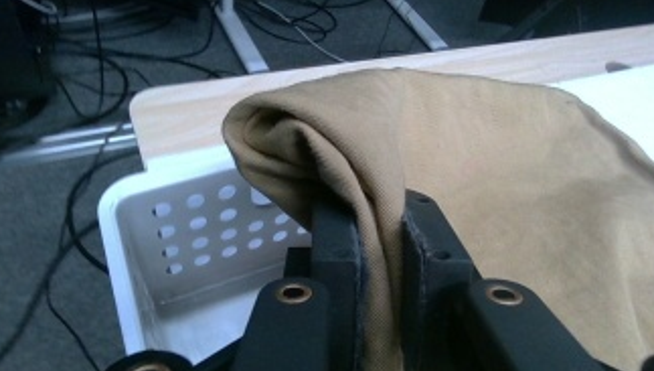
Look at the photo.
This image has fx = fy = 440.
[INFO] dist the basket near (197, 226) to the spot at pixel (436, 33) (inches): 68.6
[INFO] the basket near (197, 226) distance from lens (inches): 8.4
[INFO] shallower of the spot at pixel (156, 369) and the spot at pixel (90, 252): spot at pixel (156, 369)
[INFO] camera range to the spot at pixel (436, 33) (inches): 69.3
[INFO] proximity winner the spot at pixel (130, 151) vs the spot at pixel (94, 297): spot at pixel (94, 297)
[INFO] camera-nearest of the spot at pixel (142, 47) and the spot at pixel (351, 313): spot at pixel (351, 313)
